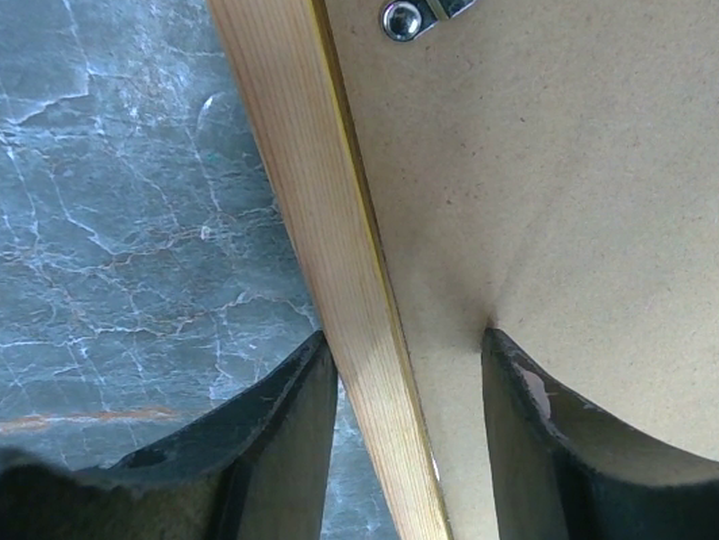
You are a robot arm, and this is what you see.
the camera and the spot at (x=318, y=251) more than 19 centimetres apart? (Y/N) N
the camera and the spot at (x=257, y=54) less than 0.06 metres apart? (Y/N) N
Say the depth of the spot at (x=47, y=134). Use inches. about 5 inches
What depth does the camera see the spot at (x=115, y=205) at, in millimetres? about 131 millimetres
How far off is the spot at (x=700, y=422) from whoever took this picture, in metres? about 0.19 metres
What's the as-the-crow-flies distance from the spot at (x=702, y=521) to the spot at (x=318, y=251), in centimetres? about 10 centimetres
